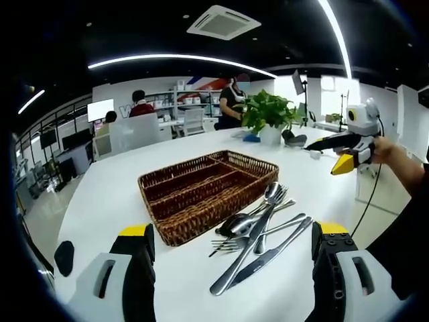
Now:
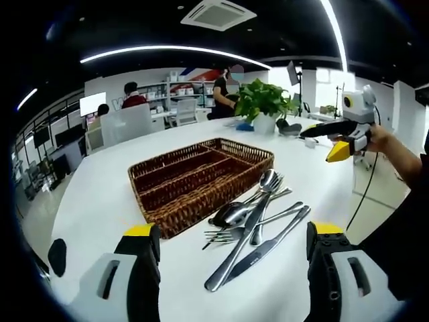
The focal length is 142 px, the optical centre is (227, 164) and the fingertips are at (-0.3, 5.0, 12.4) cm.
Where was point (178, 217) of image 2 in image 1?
[187, 226]
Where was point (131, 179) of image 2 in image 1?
[141, 189]
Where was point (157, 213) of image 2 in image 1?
[167, 222]
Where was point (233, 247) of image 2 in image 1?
[238, 255]
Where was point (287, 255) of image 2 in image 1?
[290, 263]
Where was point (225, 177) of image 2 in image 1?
[232, 189]
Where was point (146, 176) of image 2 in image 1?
[156, 187]
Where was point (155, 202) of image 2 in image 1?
[164, 212]
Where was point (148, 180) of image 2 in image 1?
[158, 191]
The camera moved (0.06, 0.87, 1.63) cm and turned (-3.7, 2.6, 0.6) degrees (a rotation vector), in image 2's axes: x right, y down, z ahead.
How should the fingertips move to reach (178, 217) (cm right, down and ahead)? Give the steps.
Same point in image 1: (187, 226)
Lens distortion: small
Corrected for the turn = (187, 226) rotated by (3.7, -2.6, -0.6) degrees = (182, 217)
Parallax in x = 182 - 178 = 4 px, too small to triangulate
Depth ≈ 20.3 cm
Right of the camera ≈ -7.6 cm
Down from the camera ≈ 8.2 cm
From the fingertips = (right, down, depth) - fingertips = (-7.6, 8.2, 20.3) - (-0.3, 5.0, 12.4) = (-7.3, 3.2, 7.9) cm
Between the fingers? no
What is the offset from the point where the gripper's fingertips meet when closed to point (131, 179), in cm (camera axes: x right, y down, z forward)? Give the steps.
Same point in image 1: (141, 189)
Lens distortion: too large to triangulate
Depth ≈ 27.2 cm
Right of the camera ≈ -22.0 cm
Down from the camera ≈ 3.4 cm
From the fingertips = (right, down, depth) - fingertips = (-22.0, 3.4, 27.2) - (-0.3, 5.0, 12.4) = (-21.7, -1.6, 14.8) cm
Between the fingers? no
